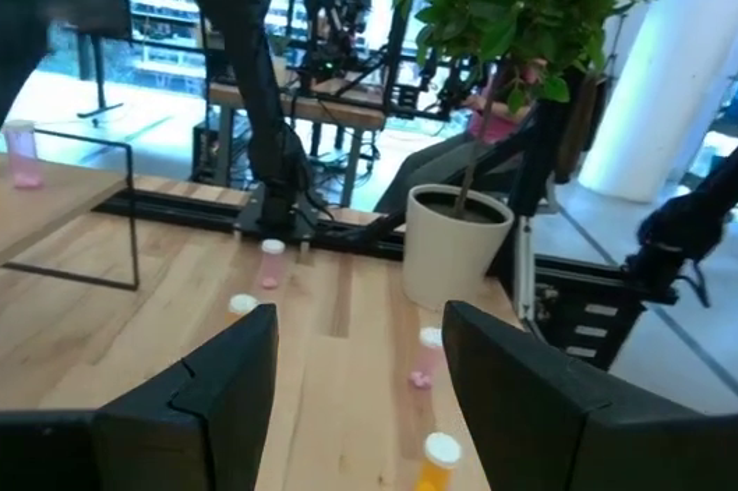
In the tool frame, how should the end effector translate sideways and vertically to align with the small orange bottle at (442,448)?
right 8.0 centimeters and down 19.7 centimeters
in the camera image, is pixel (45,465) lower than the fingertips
yes
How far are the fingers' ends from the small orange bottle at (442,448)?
approximately 26.8 centimeters
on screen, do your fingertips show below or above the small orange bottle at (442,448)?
above
